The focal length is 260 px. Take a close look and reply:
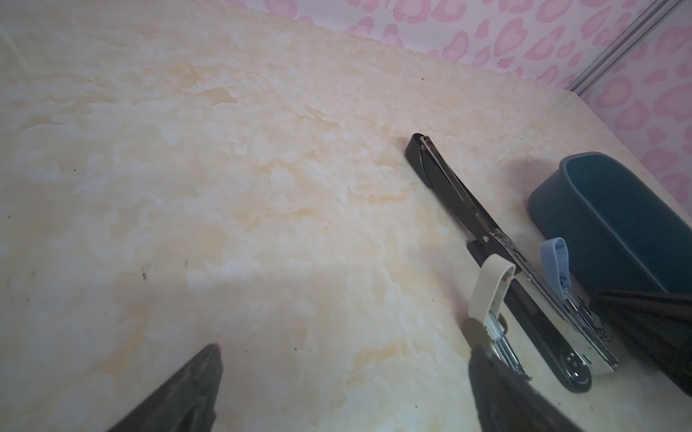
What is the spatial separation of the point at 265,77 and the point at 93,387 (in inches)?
12.81

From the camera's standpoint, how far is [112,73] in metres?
0.264

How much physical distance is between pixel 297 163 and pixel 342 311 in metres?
0.150

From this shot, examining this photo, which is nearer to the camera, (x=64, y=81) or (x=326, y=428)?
(x=326, y=428)

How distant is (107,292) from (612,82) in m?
1.030

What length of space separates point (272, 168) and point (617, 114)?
866 millimetres

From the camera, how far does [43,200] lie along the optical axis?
187 mm

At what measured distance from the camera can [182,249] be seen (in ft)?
0.655

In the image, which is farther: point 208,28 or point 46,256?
point 208,28

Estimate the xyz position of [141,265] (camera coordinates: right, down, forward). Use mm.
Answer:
(-148, 33, 186)

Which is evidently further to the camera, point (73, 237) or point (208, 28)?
point (208, 28)

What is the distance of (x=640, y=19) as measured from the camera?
58.7 centimetres

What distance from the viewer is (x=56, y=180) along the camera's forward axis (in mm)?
197

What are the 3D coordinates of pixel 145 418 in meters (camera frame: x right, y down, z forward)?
(-0.049, 0.046, 0.063)

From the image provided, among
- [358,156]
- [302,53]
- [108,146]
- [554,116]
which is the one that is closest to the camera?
[108,146]

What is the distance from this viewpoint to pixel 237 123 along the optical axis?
281 mm

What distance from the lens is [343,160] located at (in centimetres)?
30.2

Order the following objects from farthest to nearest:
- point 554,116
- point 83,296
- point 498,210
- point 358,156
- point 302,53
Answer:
point 554,116
point 302,53
point 498,210
point 358,156
point 83,296

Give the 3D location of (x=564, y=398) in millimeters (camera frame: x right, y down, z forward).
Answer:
(194, 151, 235)

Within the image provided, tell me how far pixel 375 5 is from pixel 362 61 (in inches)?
5.28

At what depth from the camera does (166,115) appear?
0.258 m

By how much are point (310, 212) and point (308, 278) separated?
2.48 inches

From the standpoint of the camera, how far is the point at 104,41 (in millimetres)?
284
